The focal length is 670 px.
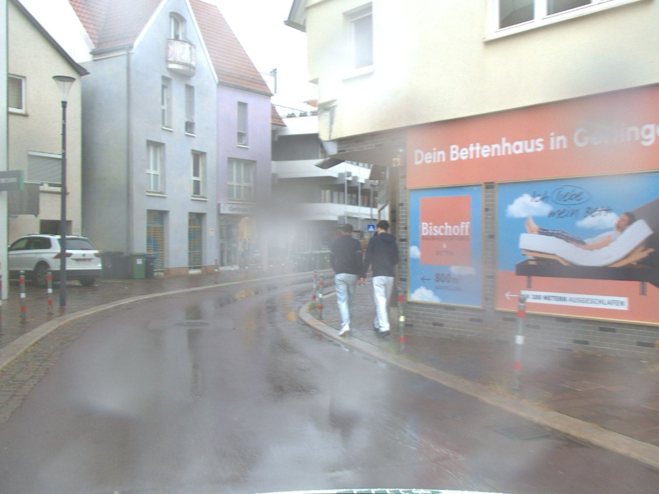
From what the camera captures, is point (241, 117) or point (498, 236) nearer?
point (498, 236)

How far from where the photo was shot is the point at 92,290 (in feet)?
66.1

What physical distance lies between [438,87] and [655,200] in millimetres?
3892

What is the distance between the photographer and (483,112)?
33.1ft

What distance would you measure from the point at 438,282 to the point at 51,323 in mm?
6965

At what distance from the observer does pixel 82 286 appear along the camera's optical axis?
71.4 feet

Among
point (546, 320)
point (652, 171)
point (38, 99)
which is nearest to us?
point (652, 171)

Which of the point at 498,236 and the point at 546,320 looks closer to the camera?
the point at 546,320

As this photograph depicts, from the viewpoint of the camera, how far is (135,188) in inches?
1102

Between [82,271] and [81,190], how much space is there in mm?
7727

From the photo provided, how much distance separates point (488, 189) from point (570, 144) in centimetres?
146

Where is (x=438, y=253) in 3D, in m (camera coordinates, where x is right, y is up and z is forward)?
(1.79, -0.10, 10.88)

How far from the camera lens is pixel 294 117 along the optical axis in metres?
57.0

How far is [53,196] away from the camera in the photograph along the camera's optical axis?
27.4 meters

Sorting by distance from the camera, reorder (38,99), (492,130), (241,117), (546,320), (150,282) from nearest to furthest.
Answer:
(546,320), (492,130), (150,282), (38,99), (241,117)

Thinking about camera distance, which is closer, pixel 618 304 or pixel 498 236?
pixel 618 304

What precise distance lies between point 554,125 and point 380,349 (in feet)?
12.6

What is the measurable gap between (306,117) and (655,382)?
51.5 m

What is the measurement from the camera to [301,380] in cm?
736

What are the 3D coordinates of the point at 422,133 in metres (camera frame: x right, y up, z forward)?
(1.54, 1.79, 10.98)

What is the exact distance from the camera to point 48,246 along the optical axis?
21.8m

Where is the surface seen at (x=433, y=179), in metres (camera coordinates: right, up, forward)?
(1.71, 1.05, 10.84)

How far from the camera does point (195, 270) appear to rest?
32.4 metres
